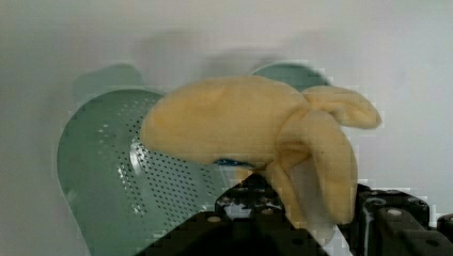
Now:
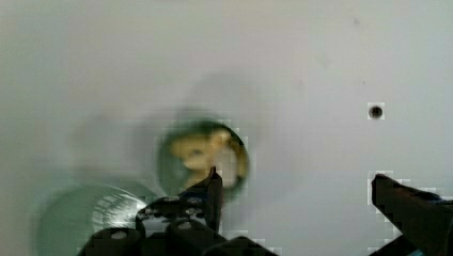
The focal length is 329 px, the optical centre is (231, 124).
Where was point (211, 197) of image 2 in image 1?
on the gripper
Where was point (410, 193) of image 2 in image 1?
on the gripper
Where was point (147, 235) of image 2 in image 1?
on the gripper
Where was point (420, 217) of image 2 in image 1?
on the gripper
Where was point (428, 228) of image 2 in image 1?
on the gripper
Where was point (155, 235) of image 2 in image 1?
on the gripper
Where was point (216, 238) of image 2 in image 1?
on the gripper
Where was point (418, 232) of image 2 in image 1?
on the gripper
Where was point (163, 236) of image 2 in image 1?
on the gripper
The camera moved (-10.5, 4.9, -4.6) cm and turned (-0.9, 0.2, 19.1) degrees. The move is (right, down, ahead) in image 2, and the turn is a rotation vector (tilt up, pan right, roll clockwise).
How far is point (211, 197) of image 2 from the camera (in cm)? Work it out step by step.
Match in image 1: it moves with the camera, so can't triangulate
Depth ~ 12.8 cm
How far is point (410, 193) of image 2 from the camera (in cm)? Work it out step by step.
Match in image 1: it moves with the camera, so can't triangulate
Depth ~ 14.5 cm
